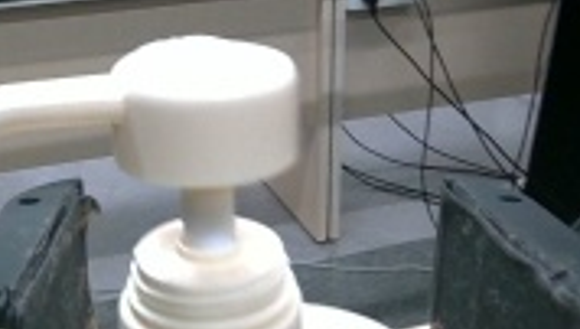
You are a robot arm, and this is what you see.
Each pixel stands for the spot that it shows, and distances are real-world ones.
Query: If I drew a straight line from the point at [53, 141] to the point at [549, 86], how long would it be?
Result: ~1.0m
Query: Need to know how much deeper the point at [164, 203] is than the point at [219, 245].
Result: ~1.9m
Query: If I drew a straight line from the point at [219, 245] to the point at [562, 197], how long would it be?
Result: ~1.5m
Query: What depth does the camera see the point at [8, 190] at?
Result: ~2.1m
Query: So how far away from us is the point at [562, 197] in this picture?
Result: ~1.5m
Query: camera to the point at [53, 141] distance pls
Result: ~1.5m
